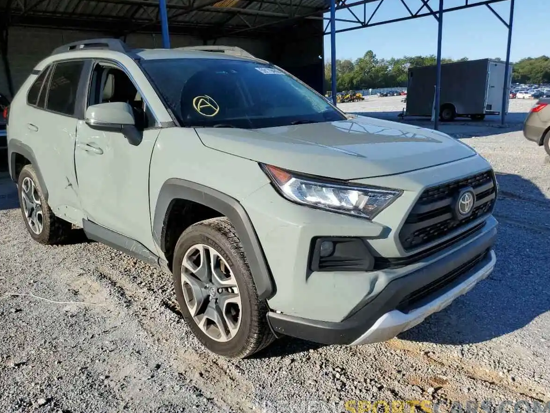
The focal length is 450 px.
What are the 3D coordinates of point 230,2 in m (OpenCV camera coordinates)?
(-1.84, -8.34, 18.40)

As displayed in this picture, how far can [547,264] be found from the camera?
12.8 feet

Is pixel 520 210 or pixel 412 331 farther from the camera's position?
pixel 520 210

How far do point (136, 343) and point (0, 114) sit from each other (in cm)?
877

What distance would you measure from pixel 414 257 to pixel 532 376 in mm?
1022

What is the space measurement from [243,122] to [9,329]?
210cm

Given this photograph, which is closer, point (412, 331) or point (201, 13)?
point (412, 331)

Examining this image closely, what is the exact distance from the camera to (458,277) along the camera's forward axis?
252 cm

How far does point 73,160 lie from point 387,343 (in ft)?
8.93

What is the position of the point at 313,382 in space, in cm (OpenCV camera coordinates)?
(21, 96, 244)

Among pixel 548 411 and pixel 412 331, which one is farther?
pixel 412 331

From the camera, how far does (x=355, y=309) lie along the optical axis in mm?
2080

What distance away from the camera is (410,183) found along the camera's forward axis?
2150 millimetres

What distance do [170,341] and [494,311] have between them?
7.28 ft

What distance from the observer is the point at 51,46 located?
17627mm

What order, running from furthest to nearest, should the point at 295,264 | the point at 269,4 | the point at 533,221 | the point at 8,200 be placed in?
the point at 269,4 → the point at 8,200 → the point at 533,221 → the point at 295,264

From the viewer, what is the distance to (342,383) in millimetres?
2423

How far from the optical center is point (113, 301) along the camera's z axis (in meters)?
3.36

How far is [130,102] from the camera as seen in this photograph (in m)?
3.34

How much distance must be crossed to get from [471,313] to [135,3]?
16.0 metres

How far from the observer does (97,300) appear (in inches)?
133

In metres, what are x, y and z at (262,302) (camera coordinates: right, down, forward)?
(-0.06, 0.49, 2.28)

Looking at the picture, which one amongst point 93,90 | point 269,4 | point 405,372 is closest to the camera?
point 405,372
